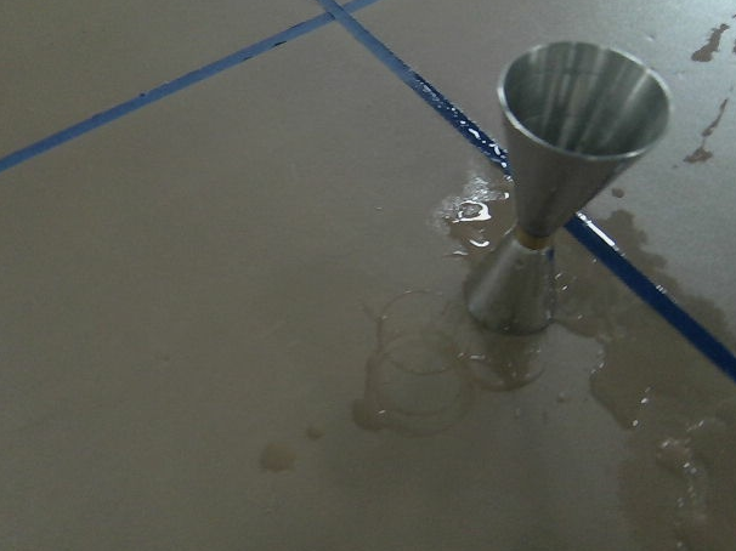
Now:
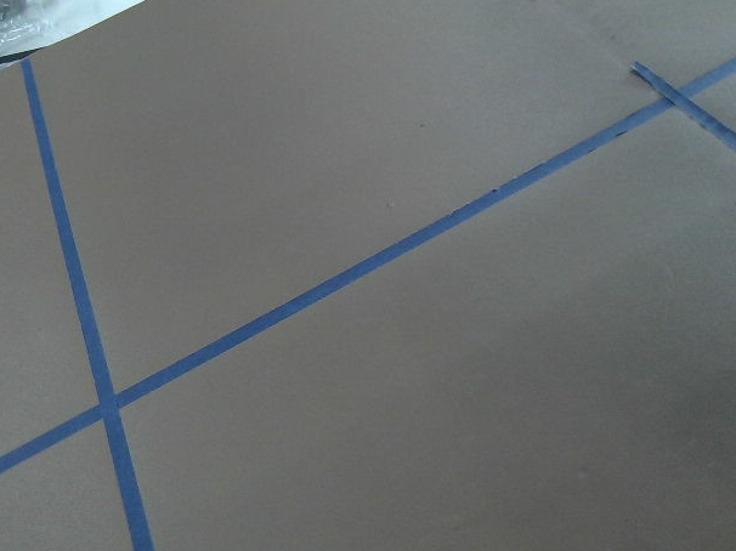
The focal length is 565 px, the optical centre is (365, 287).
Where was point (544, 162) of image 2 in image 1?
[199, 68]
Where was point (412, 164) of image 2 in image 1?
[64, 69]
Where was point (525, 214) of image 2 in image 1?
[167, 117]
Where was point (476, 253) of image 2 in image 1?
[107, 154]
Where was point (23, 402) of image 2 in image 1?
out of view
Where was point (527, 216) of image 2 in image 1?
[169, 119]
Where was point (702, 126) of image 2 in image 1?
[356, 39]
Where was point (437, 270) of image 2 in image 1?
[62, 171]
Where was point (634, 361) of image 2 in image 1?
[238, 252]
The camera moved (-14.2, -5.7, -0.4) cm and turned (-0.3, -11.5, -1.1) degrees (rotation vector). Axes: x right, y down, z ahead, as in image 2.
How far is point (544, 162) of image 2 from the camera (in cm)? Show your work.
Match in image 1: (199, 68)
Lens distortion: small
With the camera's turn undone = (199, 68) rotated by (0.3, 11.5, 1.1) degrees = (321, 71)
Shift in x = 321 - 544 = -223 px
Pixels from centre = 321 - 365 = -44 px
Depth = (focal length * move right - pixels from centre * move ahead) / shift = (565 * (-14.2) - (-44) * (-0.4)) / (-223) = (-8023 - 17.6) / (-223) = -8040.6 / (-223) = 36.1 cm
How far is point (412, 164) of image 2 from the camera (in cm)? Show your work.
Match in image 1: (64, 69)
Lens distortion: small
With the camera's turn undone = (64, 69) rotated by (0.3, 11.5, 1.1) degrees = (201, 79)
Shift in x = 201 - 412 = -211 px
Pixels from centre = 201 - 365 = -164 px
Depth = (focal length * move right - pixels from centre * move ahead) / shift = (565 * (-14.2) - (-164) * (-0.4)) / (-211) = (-8023 - 65.6) / (-211) = -8088.6 / (-211) = 38.3 cm
